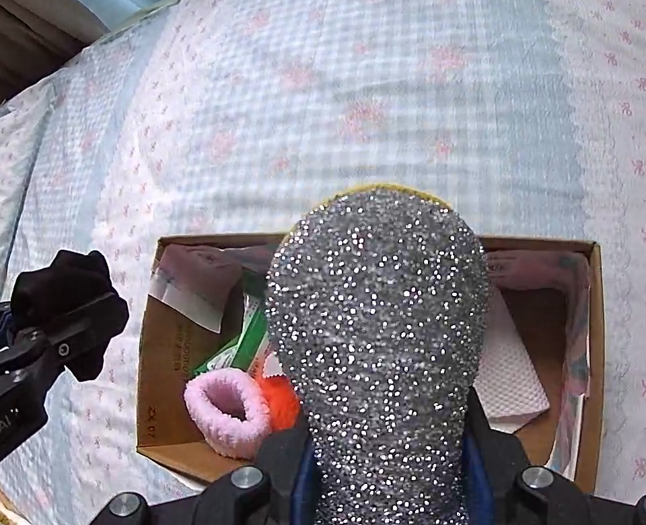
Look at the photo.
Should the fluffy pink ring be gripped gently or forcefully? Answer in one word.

Gently

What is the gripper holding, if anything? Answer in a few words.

A sparkly silver scrubbing pad

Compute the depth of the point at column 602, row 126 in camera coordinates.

It's about 27.1 centimetres away.

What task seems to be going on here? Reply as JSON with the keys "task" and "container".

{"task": "moving an item into or out of a box", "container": "cardboard box"}

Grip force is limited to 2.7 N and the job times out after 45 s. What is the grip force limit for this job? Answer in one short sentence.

The grip force limit is 2.7 N.

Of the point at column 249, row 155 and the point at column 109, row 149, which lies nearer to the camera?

That's the point at column 249, row 155.

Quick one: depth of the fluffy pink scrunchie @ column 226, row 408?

Close to 29.5 centimetres.

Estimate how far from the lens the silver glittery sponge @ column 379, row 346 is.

Roughly 8.8 centimetres from the viewpoint.

